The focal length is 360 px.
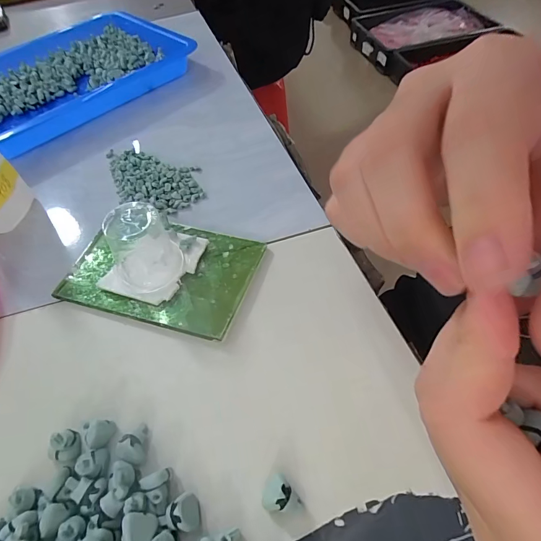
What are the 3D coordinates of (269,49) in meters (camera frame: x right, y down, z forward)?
(-0.007, -0.555, 0.873)

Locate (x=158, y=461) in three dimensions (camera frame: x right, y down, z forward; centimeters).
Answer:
(-4.7, 7.8, 14.4)

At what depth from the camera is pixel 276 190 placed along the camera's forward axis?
0.239m

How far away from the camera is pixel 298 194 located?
0.235 m

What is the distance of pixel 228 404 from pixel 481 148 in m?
0.130

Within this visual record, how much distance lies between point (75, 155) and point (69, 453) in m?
0.223

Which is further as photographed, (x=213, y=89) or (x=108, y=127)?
(x=213, y=89)

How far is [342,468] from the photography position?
0.473 feet

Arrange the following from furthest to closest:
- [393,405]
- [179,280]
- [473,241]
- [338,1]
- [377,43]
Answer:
1. [338,1]
2. [377,43]
3. [179,280]
4. [393,405]
5. [473,241]

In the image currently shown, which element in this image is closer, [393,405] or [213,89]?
[393,405]

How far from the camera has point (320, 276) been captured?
0.200 m

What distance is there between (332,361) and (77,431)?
0.117 meters

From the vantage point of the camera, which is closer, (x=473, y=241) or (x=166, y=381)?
(x=473, y=241)

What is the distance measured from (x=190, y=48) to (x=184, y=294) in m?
0.253

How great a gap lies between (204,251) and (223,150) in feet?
0.341

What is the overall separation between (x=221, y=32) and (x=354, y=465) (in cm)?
91.6

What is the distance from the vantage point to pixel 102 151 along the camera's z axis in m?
0.267

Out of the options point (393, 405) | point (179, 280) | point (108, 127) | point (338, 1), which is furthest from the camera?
point (338, 1)

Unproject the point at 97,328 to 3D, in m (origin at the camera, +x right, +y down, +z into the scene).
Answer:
(-0.091, 0.030, 0.179)

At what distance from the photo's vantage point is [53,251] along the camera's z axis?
0.698ft

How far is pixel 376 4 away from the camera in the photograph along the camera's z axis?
205.5 centimetres

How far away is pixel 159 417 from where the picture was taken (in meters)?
0.154

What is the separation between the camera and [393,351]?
6.74 inches
